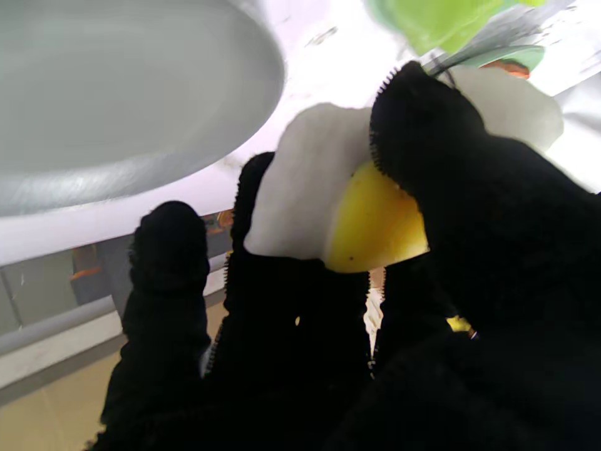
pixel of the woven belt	not in view
bowl position in the image	column 60, row 100
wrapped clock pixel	not found
